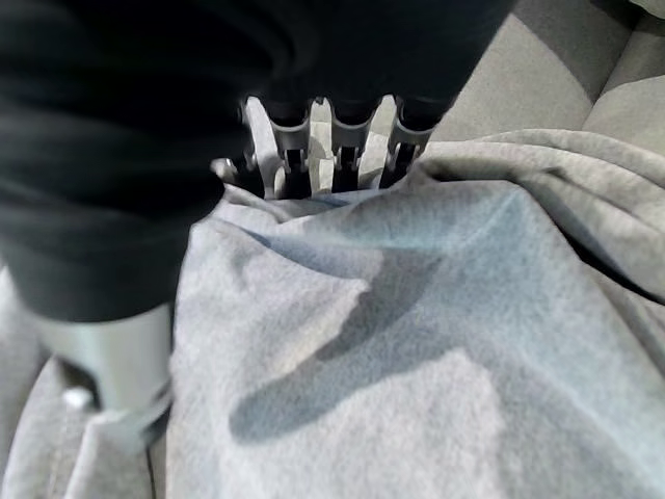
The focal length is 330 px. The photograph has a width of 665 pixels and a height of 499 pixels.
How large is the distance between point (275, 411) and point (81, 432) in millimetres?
71

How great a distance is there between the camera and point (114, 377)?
6.6 centimetres

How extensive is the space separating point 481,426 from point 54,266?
0.113 m

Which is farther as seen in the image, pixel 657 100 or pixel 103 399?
pixel 657 100

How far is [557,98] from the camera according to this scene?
0.340 meters

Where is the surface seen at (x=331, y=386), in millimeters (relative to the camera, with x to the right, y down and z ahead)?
(5, 40, 109)

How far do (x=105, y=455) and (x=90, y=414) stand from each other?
0.166 feet

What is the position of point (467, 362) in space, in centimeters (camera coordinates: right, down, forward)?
(4.9, 3.1, 10.7)

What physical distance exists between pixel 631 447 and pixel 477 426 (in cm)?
3.7

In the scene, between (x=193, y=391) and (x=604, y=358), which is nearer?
(x=604, y=358)

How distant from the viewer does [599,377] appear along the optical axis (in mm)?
89

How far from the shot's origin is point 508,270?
101 mm

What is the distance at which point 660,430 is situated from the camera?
0.266 ft

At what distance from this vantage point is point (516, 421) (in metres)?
0.097

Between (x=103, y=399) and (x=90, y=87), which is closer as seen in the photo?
(x=90, y=87)

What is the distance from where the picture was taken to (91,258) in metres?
0.052

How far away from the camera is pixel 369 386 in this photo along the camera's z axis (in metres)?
0.109
